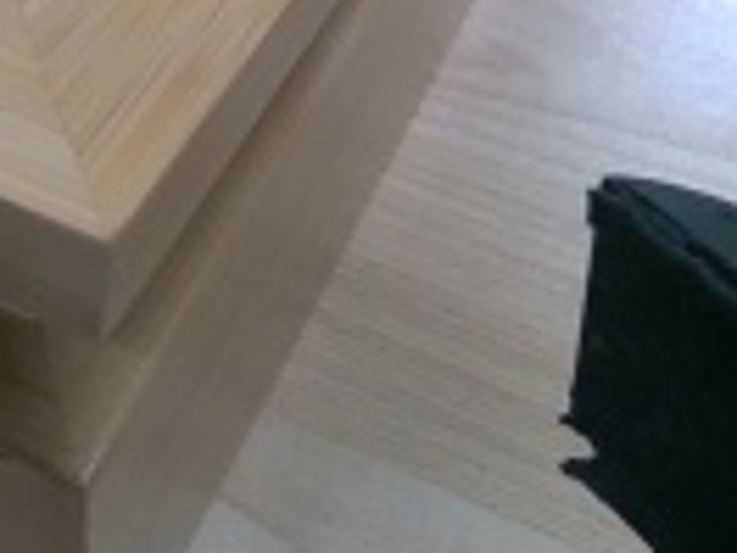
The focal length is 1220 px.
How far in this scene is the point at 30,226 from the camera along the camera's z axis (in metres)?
0.073

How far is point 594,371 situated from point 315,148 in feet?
0.182

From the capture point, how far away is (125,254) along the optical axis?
75 mm

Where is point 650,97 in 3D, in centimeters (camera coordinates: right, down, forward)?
(5.2, -3.5, 24.5)

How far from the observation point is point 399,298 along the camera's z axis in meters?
0.207

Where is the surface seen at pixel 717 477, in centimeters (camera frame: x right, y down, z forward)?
(2.3, 1.3, 8.9)

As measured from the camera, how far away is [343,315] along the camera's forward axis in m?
0.203

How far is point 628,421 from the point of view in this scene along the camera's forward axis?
0.323ft

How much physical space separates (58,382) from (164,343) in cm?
1.1

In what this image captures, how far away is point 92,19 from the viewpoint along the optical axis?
0.084 meters

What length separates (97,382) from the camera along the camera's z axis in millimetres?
92

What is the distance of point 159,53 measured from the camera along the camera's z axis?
83mm

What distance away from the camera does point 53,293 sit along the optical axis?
77 millimetres

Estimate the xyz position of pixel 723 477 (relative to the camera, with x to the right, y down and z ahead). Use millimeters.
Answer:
(23, 13, 89)
